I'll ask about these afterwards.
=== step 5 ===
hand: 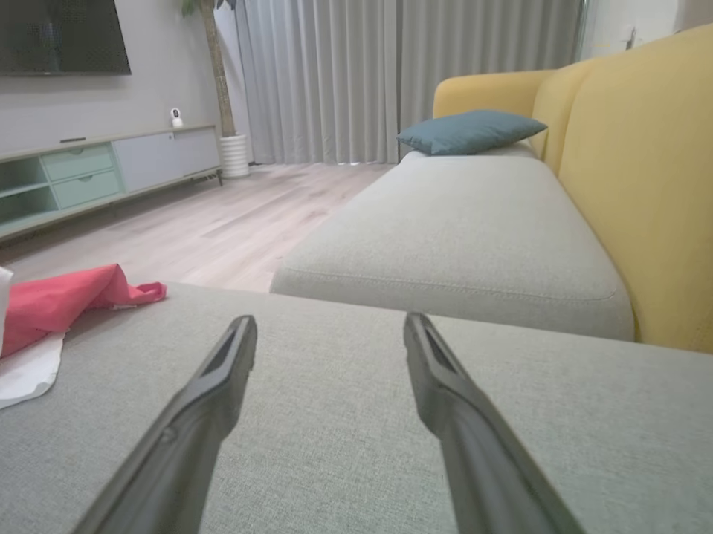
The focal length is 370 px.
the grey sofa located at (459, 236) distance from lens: 63.8 cm.
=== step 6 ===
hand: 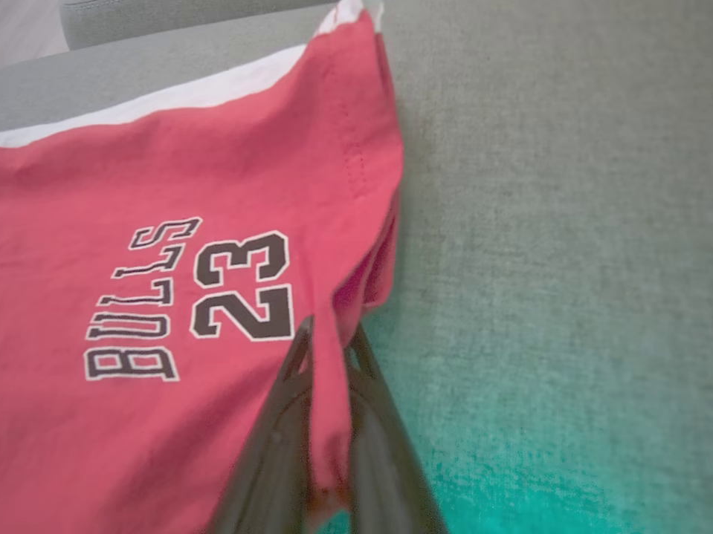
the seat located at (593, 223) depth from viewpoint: 10.9 cm.
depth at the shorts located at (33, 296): 11.0 cm.
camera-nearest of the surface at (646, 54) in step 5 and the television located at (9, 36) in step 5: The surface at (646, 54) in step 5.
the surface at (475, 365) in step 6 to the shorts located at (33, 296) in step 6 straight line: 13.8 cm.
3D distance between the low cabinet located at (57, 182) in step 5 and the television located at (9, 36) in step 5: 79.9 cm.
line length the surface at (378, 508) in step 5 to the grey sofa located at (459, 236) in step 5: 50.8 cm.
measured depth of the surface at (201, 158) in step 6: 12.7 cm.
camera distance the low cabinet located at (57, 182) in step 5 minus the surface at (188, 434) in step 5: 179.4 cm.
